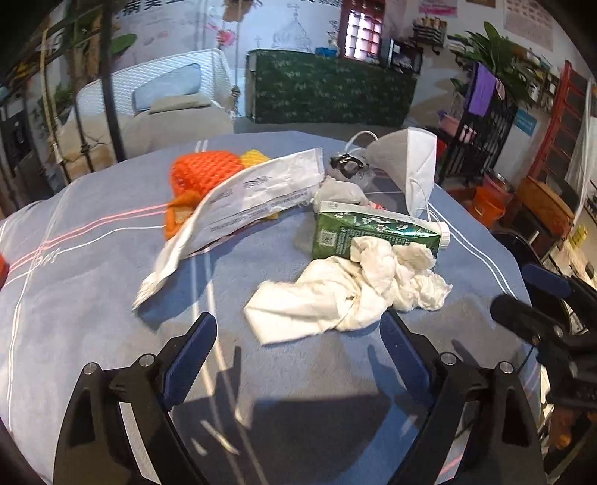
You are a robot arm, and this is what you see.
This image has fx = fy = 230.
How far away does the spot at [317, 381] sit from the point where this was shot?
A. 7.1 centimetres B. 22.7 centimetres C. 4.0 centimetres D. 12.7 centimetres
D
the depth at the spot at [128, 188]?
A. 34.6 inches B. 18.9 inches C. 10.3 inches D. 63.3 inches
C
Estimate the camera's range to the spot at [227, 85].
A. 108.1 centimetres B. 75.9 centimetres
A
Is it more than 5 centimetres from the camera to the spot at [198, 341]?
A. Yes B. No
A
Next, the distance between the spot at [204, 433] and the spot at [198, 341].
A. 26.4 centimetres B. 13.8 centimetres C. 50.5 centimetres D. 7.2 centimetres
D
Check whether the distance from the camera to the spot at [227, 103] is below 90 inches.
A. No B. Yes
B
